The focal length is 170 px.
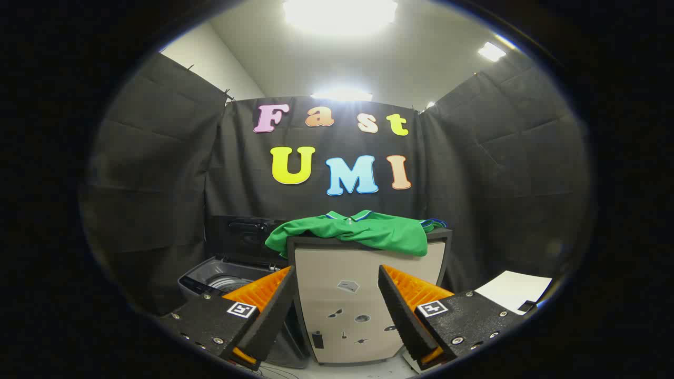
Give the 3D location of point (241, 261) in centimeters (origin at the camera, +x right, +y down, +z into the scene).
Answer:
(-39.3, 29.3, 54.6)

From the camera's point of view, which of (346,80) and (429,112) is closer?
(429,112)

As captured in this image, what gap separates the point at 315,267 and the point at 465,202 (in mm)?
948

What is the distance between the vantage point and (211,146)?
3.009ft

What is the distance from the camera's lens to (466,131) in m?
0.792

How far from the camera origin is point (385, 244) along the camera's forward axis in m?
0.314

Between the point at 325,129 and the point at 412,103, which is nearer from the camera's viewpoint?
the point at 325,129

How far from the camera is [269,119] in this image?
111.9 cm

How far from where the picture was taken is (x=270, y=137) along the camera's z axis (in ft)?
3.654

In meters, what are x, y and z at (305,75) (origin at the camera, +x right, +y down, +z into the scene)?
(-0.558, -2.141, 1.964)

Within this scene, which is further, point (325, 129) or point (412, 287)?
point (325, 129)

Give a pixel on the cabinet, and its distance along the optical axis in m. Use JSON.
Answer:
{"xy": [363, 295], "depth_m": 0.322}

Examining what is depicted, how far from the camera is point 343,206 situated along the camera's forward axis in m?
1.115

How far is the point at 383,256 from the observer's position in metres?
0.324

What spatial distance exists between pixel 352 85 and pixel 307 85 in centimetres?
73.1

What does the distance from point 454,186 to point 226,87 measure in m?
2.372

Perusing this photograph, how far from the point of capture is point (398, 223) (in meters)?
0.387

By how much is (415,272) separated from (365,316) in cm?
18.3
